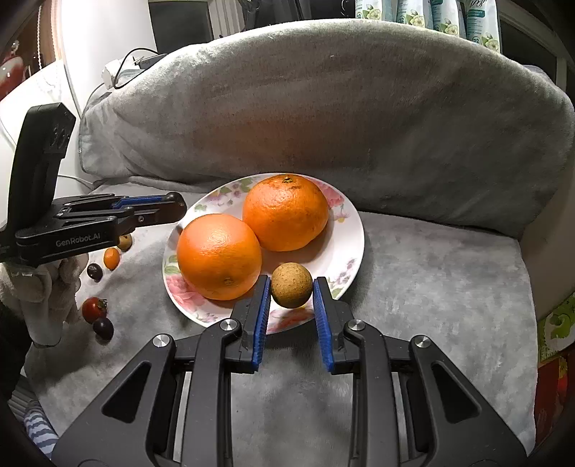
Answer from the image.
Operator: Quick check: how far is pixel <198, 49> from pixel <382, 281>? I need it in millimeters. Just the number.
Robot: 290
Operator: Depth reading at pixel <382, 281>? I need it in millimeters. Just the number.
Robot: 168
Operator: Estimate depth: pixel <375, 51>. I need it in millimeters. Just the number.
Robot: 119
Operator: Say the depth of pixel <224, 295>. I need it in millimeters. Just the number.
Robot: 141
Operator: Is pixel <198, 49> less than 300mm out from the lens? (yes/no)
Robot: yes
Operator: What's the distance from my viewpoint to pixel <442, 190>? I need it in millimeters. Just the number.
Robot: 175
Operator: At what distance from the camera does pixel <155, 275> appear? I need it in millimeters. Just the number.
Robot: 201
